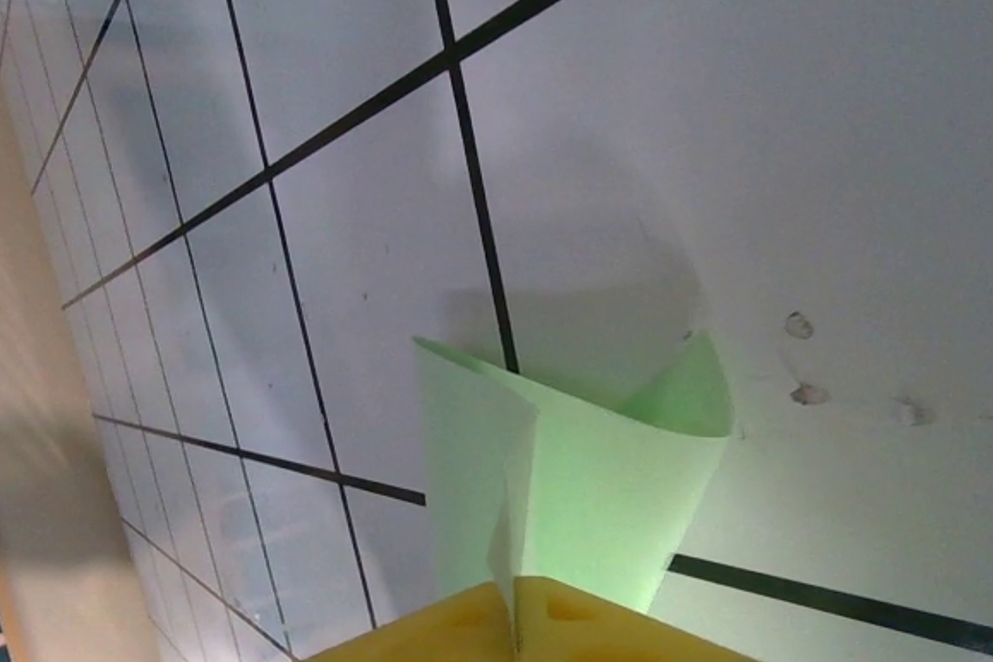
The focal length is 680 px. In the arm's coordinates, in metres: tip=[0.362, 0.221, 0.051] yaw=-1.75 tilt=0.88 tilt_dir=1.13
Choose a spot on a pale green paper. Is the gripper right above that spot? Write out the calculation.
Pale green paper: at (554, 486)
Going straight down, the gripper lands at: (683, 523)
Error right in the picture ≈ -0.029 m
Error up in the picture ≈ -0.002 m
Picture right, in the arm's axes = (cos(yaw), sin(yaw)) = (cos(-1.75), sin(-1.75)) = (-0.178, -0.984)
Picture up, in the arm's axes = (-sin(yaw), cos(yaw)) = (0.984, -0.178)
Move = error right × picture right + error up × picture up = -0.029 × (-0.178, -0.984) + (-0.002) × (0.984, -0.178) = (0.003, 0.029) m
Target = tip + move = (0.362, 0.221) + (0.003, 0.029) = (0.365, 0.250) m
Length of the move = √(0.003² + 0.029²) = 0.029 m
Lined up (within 0.02 m)? 0.029 ≥ 0.02, so no
